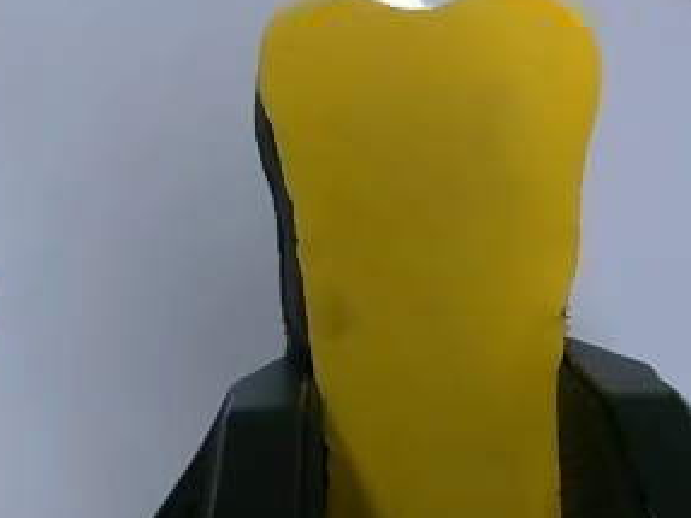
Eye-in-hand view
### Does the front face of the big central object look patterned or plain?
Plain, with faint smudges

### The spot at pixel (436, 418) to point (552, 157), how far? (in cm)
2.8 cm

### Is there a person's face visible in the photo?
No, there isn't.

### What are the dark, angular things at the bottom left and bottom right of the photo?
They appear to be the fingers or jaws of the gripper.

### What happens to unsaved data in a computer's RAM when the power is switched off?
It is lost, because ordinary RAM needs power to hold its contents.

